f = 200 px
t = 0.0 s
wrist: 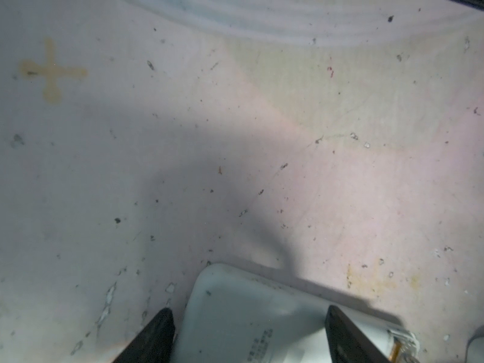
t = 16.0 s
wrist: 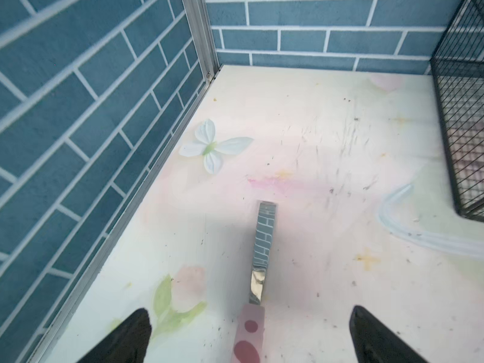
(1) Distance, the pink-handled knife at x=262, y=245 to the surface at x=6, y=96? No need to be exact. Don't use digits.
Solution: Twenty-nine centimetres
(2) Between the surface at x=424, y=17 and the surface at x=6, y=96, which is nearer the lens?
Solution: The surface at x=6, y=96
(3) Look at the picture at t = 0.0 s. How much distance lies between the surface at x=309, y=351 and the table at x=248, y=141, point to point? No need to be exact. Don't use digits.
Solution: Ten centimetres
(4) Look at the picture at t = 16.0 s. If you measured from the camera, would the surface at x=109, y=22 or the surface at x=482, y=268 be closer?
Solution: The surface at x=482, y=268
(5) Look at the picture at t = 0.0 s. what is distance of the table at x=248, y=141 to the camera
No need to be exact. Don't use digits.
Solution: Ten centimetres
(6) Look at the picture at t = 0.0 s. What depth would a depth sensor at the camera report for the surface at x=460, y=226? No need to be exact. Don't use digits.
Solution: Twelve centimetres
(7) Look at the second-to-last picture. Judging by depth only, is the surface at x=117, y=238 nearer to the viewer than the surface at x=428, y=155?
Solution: Yes
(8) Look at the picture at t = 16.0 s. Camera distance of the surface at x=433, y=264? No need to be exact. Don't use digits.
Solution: Twenty centimetres
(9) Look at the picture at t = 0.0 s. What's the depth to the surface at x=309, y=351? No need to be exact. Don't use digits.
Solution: Nine centimetres
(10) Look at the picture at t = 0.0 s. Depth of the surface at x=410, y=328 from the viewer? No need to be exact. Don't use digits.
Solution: Twelve centimetres
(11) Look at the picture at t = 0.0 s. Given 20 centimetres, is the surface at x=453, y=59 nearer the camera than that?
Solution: Yes
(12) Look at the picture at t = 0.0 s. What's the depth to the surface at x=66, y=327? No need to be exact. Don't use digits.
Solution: Nine centimetres
